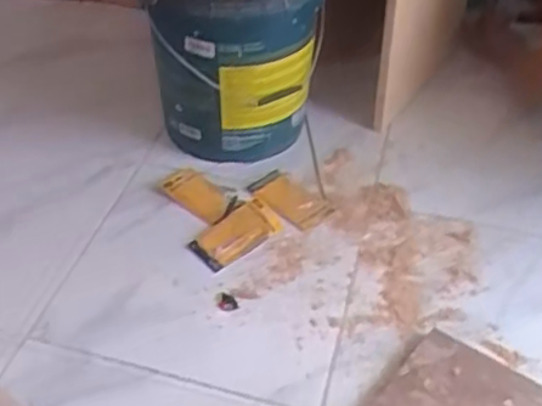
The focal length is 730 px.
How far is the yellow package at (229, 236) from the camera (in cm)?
108.4
